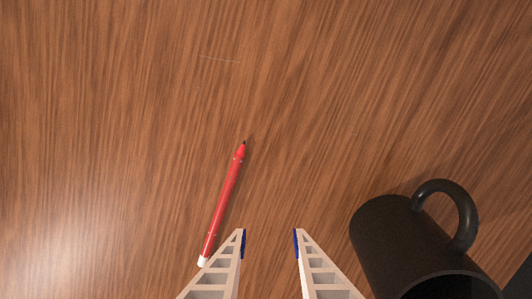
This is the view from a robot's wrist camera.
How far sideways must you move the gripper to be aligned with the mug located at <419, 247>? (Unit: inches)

3.8 inches to the right

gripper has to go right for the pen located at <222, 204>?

no

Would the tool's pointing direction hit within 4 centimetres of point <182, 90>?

no

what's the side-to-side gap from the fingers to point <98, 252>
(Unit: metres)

0.167 metres to the left

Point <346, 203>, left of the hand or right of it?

right

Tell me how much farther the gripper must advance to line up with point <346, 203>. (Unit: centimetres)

7.9 centimetres

